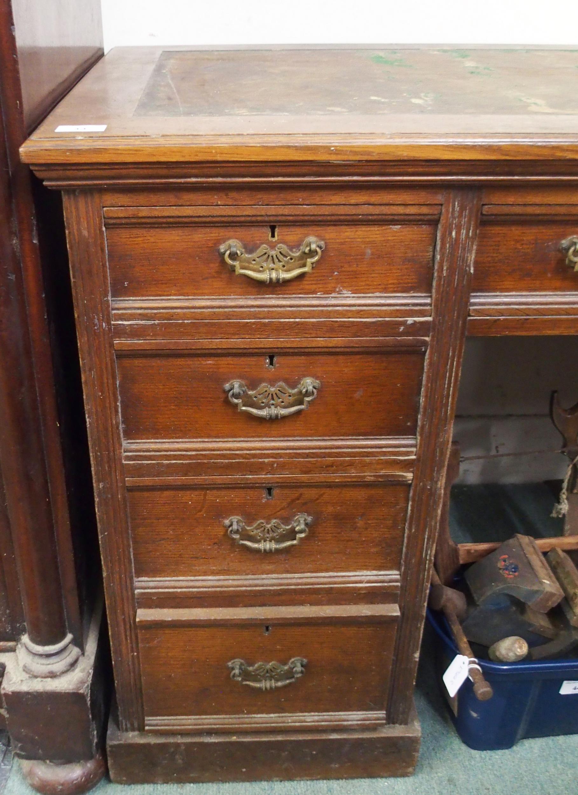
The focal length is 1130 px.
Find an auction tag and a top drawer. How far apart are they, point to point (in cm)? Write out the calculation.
Auction tag: at (80, 128), depth ≈ 108.3 cm
Top drawer: at (276, 250), depth ≈ 112.0 cm
Difference in the image plane ≈ 21.8 cm
Depth difference = 112.0 - 108.3 = 3.7 cm
Straight-line distance = sqrt(difference in the image plane^2 + depth difference^2) = sqrt(21.8^2 + 3.7^2) = 22.1 cm
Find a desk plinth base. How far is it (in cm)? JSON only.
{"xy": [264, 755], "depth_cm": 140.1}
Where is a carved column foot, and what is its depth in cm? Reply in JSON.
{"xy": [47, 657], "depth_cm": 133.9}
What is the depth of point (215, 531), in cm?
126.7
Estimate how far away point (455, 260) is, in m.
1.133
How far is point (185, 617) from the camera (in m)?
1.301
